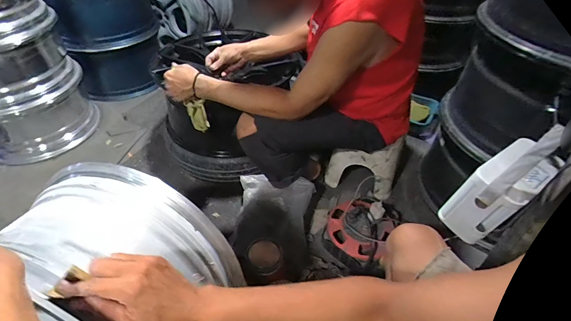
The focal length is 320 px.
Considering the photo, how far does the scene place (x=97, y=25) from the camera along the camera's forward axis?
1352 mm

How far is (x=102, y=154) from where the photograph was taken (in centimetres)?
125.0

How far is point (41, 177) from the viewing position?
132.4 centimetres

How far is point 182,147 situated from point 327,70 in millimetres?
633

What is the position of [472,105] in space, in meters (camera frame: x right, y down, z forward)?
(0.569, -0.167, 0.988)

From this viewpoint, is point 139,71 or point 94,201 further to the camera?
point 139,71

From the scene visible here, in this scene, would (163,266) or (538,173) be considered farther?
(538,173)

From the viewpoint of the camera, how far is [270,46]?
915 mm

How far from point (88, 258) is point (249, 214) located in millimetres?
575

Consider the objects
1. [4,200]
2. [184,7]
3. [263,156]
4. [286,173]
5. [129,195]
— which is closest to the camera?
[129,195]

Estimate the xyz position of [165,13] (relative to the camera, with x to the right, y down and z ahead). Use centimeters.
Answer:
(-62.9, -76.5, 165.3)

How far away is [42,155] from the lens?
131.2 centimetres

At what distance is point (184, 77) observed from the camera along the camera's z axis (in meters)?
0.774

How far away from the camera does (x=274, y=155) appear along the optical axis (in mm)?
854

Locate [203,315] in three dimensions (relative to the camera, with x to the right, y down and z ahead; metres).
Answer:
(-0.094, 0.177, 0.360)

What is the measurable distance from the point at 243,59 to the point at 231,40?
1.058ft

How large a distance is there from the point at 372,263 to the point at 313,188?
285 millimetres

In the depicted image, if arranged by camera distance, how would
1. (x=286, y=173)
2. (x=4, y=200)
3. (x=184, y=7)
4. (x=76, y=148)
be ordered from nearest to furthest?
(x=286, y=173) → (x=4, y=200) → (x=76, y=148) → (x=184, y=7)

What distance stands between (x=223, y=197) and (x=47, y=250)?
71.7 cm

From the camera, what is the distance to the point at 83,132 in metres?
1.411

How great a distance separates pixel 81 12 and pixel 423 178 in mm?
1491

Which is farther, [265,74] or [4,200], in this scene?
[4,200]

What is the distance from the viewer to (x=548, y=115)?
77.5cm
